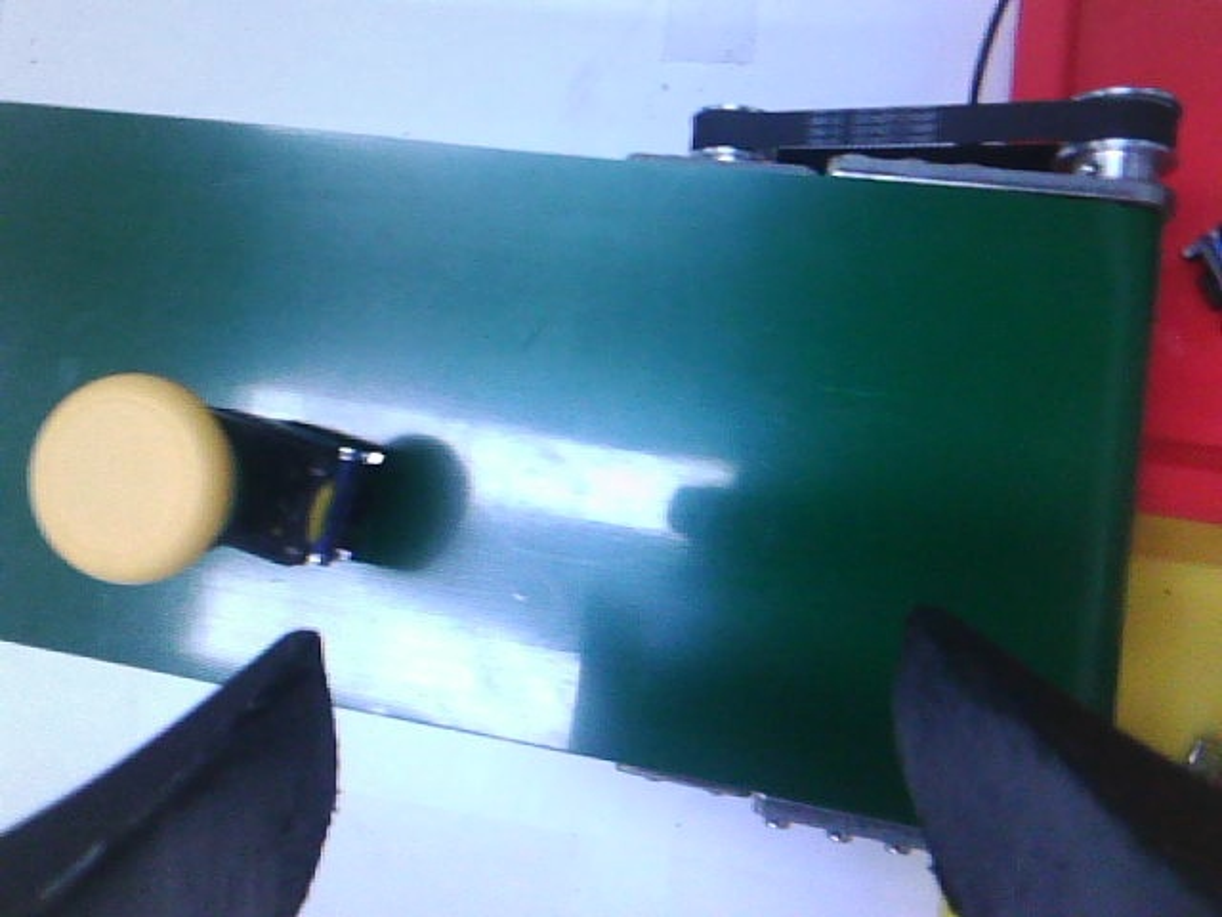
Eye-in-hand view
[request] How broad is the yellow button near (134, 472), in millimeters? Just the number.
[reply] 36
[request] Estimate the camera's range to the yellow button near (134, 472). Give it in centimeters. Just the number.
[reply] 16.3
